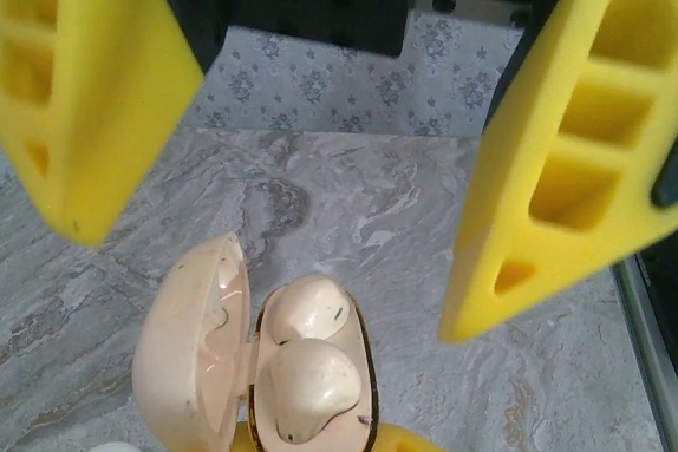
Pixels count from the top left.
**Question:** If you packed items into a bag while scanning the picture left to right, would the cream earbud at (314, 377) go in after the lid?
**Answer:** yes

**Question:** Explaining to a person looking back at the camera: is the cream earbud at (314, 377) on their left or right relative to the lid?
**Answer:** left

